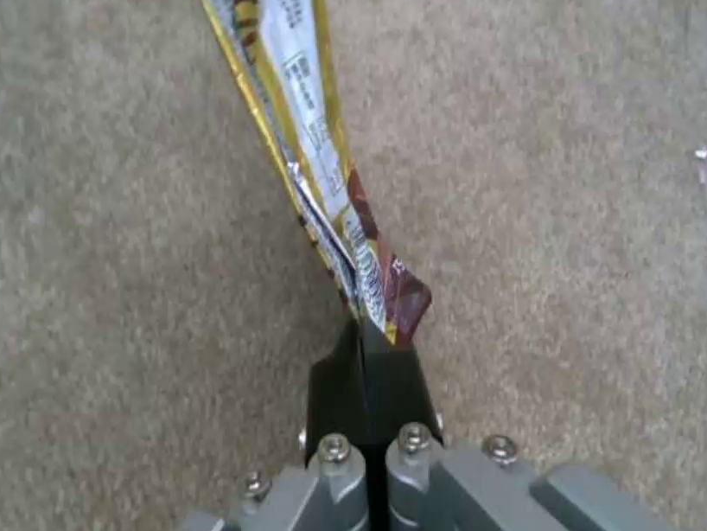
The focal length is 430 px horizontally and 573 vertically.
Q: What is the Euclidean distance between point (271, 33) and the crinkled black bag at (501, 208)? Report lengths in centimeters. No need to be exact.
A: No crinkled black bag in view.
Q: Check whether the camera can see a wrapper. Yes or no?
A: Yes.
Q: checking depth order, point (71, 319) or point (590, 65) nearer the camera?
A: Point (71, 319).
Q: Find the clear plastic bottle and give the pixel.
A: Clear plastic bottle not visible.
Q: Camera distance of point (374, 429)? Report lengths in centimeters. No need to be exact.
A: 9 centimeters.
